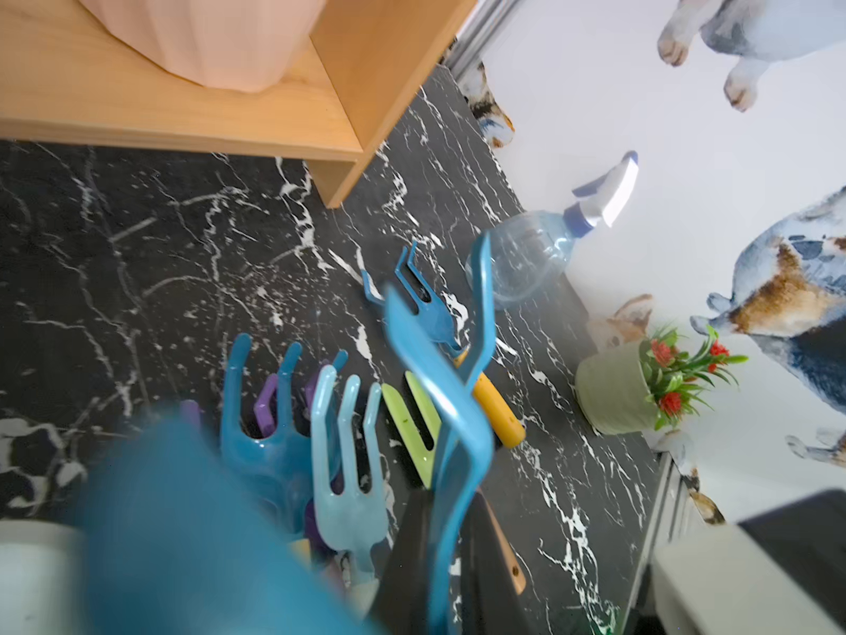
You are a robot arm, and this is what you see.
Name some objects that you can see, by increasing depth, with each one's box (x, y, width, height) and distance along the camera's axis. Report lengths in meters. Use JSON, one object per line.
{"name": "light blue garden fork", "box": [310, 365, 78, 249], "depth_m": 0.220}
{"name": "potted plant", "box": [575, 326, 173, 108], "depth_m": 0.405}

